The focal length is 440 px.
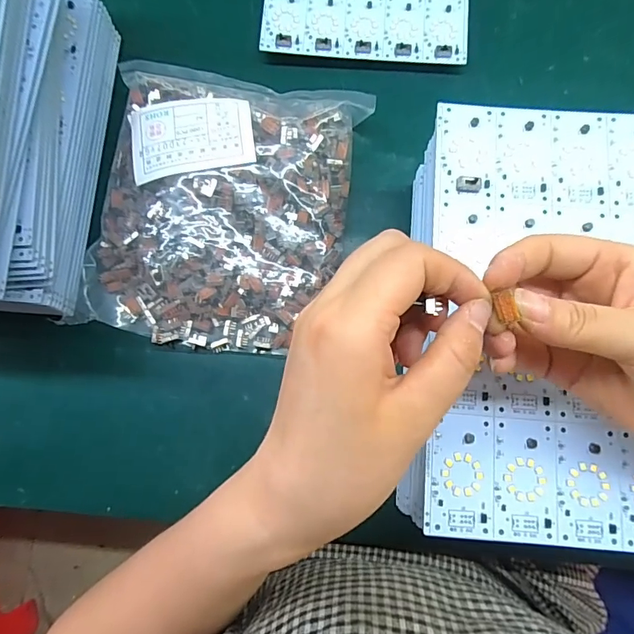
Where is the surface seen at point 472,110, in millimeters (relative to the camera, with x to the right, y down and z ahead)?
(92, -123, 261)

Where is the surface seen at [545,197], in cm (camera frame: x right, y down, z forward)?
(13.1, -6.9, 25.2)

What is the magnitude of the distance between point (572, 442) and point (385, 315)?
0.15m

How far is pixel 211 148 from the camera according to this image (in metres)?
0.30

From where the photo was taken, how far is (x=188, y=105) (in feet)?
1.02

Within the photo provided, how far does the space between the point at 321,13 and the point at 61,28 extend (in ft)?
0.65

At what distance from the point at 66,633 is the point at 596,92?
51.1cm

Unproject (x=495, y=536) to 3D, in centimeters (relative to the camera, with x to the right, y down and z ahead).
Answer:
(8.9, 11.0, 21.9)

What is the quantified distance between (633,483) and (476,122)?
213 millimetres

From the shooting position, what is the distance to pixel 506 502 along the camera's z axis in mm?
223

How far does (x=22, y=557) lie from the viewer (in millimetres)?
949

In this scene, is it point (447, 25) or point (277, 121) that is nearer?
point (277, 121)

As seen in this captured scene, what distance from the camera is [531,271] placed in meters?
0.18

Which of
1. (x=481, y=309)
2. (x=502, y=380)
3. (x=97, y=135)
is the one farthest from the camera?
(x=97, y=135)

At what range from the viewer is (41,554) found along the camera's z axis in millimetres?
972

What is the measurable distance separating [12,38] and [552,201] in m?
0.33

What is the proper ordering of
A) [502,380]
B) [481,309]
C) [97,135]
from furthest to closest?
[97,135]
[502,380]
[481,309]

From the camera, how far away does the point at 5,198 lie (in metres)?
0.26

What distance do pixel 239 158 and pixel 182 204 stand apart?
0.05 m

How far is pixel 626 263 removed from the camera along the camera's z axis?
0.589ft

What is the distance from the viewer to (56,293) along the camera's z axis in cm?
30.7

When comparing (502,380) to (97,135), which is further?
(97,135)

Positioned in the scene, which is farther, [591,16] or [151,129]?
[591,16]
